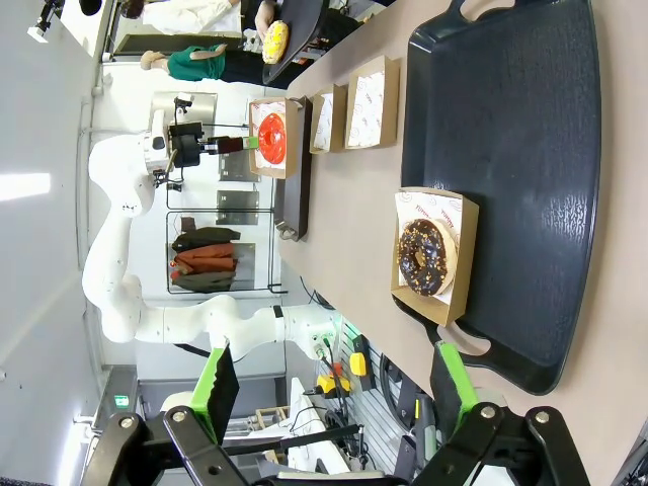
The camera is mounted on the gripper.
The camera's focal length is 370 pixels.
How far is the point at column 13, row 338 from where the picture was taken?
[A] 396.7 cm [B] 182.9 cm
B
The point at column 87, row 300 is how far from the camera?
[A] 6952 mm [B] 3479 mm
B
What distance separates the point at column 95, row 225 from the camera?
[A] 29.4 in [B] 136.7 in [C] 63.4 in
B
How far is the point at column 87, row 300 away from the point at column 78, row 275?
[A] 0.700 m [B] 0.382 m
B
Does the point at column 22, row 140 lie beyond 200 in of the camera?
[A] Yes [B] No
B
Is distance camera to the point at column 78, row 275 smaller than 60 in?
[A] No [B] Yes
A
